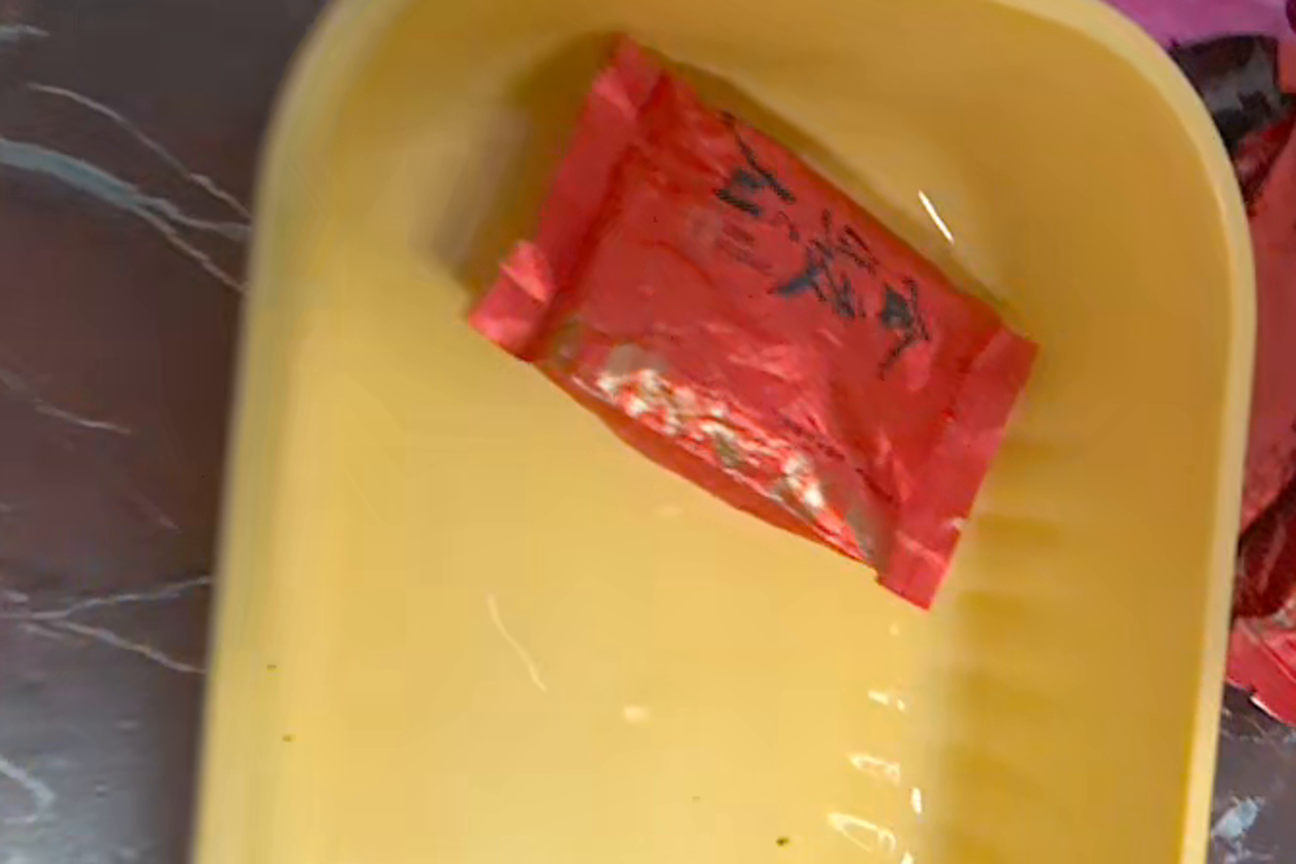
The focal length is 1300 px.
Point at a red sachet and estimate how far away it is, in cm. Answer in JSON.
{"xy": [708, 294], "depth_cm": 21.6}
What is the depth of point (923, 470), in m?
0.241
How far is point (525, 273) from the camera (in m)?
0.213
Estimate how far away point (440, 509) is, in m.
0.227
